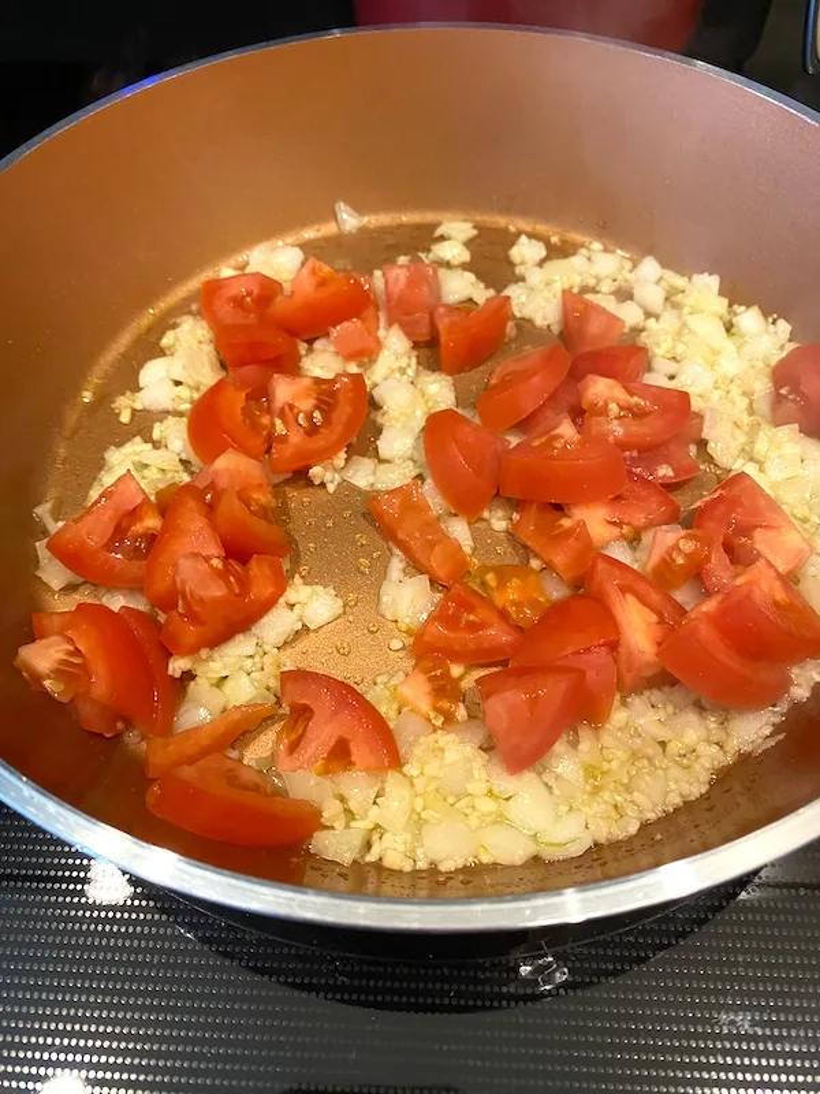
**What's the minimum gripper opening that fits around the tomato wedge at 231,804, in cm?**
Approx. 2.3 centimeters

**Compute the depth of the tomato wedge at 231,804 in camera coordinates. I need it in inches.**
Approx. 15.3 inches

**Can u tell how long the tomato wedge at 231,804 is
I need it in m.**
Approx. 0.050 meters

